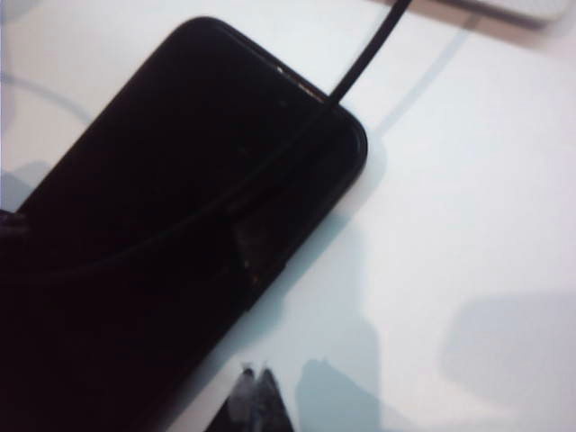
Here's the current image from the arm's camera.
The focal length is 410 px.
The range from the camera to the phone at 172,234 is 131 mm.
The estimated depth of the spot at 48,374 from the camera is 130 mm.
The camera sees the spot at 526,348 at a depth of 115 mm.
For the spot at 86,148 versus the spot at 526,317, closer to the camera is the spot at 526,317.
